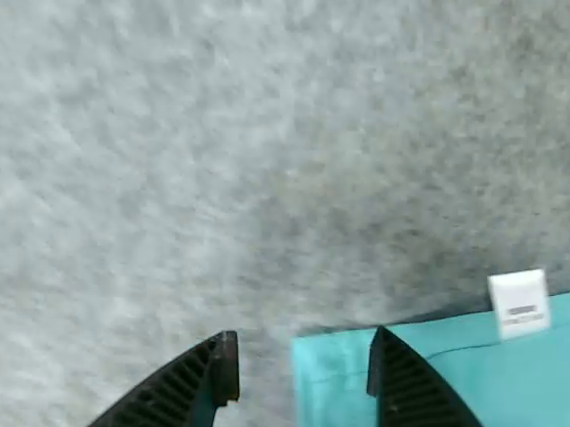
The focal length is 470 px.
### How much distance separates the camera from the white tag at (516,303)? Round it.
roughly 14 centimeters

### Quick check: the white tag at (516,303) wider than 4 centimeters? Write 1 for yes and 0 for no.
0

